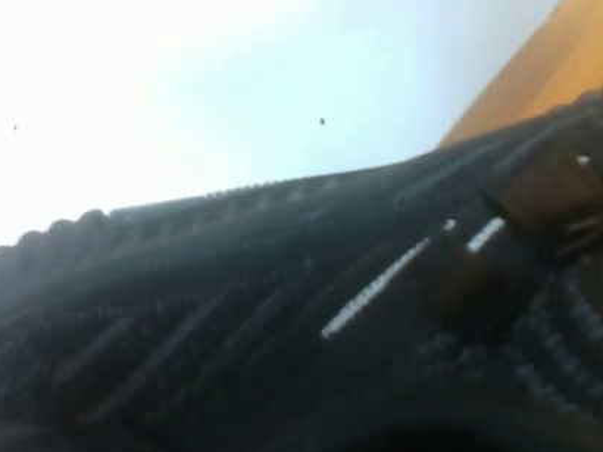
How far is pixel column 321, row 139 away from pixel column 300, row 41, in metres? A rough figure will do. Approx. 0.05 m
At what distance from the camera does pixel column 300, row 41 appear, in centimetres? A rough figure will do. Approx. 46 cm
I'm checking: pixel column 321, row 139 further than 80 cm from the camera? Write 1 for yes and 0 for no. 0
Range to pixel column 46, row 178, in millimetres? Approx. 488 mm
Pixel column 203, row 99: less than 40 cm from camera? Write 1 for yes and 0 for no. 0
